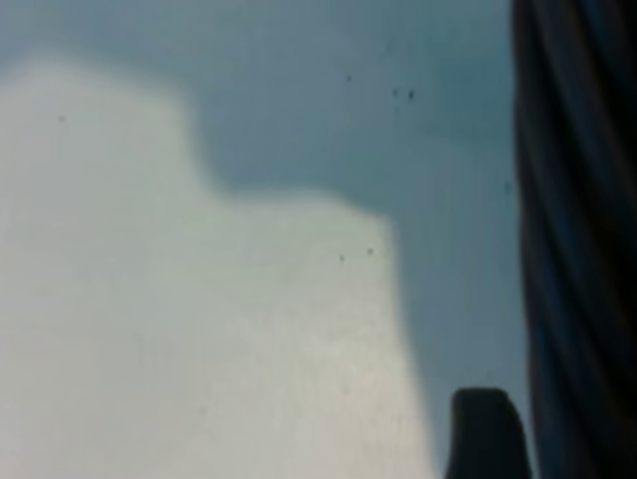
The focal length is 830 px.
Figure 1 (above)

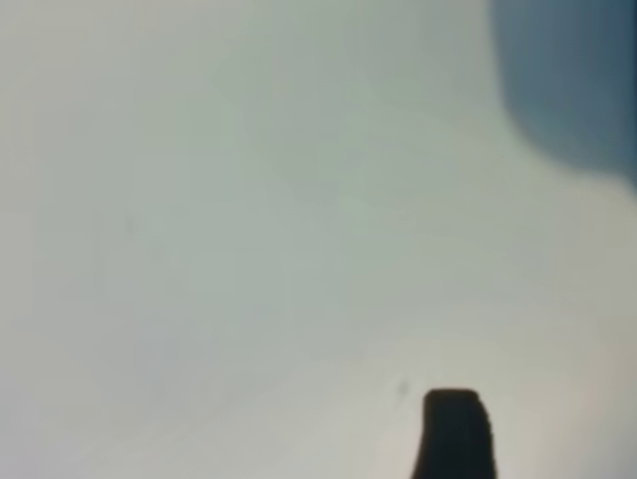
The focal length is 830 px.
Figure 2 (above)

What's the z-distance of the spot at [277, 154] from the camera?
31.9 cm
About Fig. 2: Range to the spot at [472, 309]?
32.9 cm
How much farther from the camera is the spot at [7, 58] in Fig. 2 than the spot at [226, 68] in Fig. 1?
13.6 cm
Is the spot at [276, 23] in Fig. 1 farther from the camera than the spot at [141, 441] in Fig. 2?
nope
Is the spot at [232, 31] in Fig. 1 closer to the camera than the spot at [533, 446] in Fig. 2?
yep
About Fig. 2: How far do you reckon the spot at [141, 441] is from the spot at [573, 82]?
22.0 cm
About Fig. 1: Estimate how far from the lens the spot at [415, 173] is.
18.0 cm
